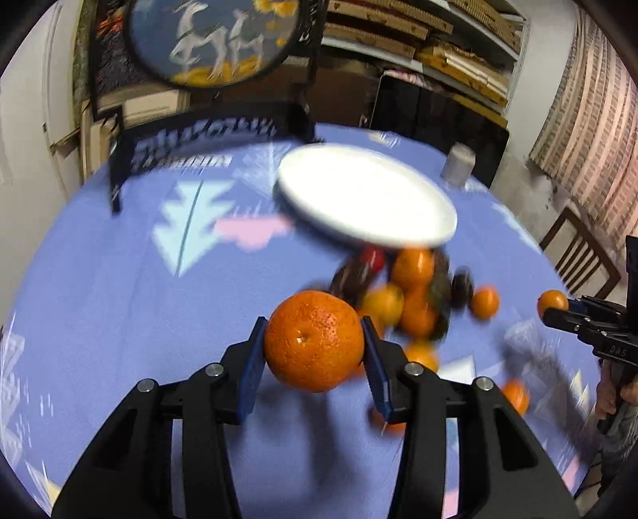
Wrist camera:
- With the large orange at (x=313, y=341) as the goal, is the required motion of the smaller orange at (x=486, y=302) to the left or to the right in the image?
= left
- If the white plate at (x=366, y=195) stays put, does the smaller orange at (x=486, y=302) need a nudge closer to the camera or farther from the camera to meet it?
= farther
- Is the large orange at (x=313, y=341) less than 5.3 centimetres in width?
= Yep.
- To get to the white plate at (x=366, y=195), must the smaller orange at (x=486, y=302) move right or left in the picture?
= left
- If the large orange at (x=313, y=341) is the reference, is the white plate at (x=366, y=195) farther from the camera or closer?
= farther
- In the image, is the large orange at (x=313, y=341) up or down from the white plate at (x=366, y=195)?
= down
